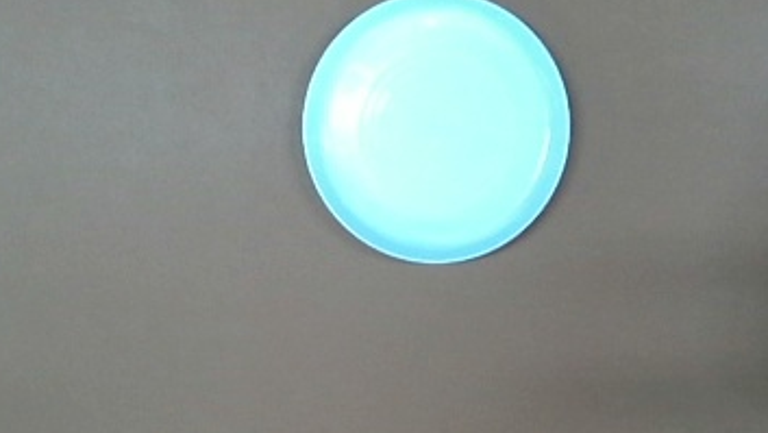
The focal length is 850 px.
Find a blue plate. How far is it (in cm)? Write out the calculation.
Position in the image: (436, 114)
Opposite edges: (303, 127), (568, 127)
Apparent size = 568 - 303 = 265 px
Physical size ≈ 18.5 cm
Depth = focal length * physical size / apparent size = 850 * 18.5 / 265 = 59.3 cm
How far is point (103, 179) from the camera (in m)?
0.615
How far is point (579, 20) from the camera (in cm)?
58.4
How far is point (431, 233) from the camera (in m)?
0.605
